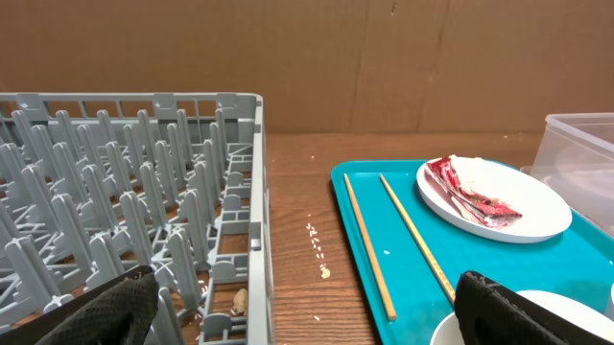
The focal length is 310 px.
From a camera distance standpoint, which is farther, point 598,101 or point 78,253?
point 598,101

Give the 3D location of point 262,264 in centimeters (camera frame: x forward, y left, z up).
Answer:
(18.7, 2.7, -5.5)

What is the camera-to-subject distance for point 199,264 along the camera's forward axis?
29.7cm

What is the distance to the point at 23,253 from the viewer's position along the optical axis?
203 millimetres

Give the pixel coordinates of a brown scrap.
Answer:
[241,299]

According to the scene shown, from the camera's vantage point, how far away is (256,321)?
0.15 metres

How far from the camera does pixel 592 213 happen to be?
15.31 inches

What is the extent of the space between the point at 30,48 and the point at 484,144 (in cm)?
83.0

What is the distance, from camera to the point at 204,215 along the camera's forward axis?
33.8 centimetres

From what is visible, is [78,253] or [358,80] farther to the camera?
[358,80]

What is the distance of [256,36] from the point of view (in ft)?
1.73

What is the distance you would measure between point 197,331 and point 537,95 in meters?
0.74

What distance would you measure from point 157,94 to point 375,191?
0.35 meters

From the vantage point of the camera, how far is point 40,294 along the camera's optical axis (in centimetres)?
21.9

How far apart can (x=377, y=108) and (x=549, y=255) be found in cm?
37.2

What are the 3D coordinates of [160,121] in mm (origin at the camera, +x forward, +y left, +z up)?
(486, 230, 81)

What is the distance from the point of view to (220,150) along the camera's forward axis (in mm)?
424

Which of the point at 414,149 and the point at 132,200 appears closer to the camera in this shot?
the point at 132,200
